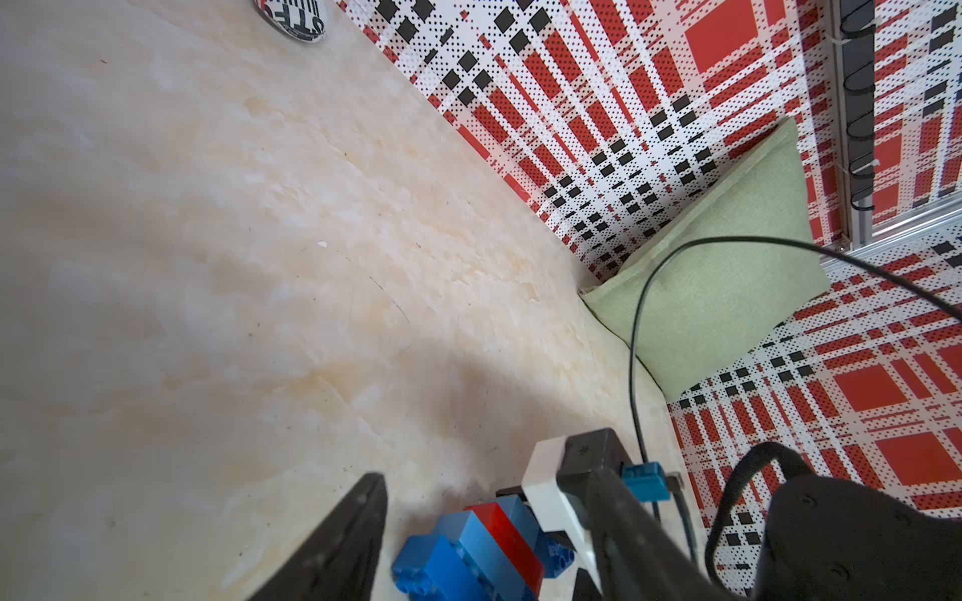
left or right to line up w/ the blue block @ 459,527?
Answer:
left
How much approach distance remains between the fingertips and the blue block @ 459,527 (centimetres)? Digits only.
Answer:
6.5
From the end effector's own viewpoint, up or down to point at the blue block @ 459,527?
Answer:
down
